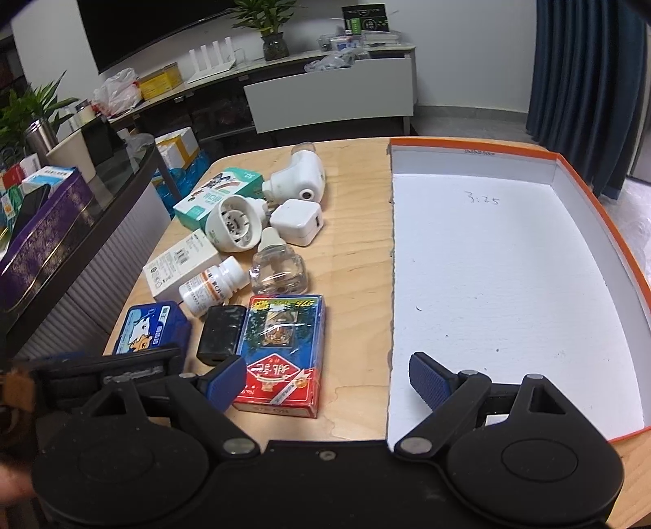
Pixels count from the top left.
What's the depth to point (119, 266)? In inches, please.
about 16.6 inches
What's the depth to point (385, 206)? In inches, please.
about 12.4 inches
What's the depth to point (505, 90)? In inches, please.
about 46.8 inches
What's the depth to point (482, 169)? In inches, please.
about 12.5 inches
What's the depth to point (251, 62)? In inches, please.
about 42.1 inches
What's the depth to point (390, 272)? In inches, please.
about 10.1 inches
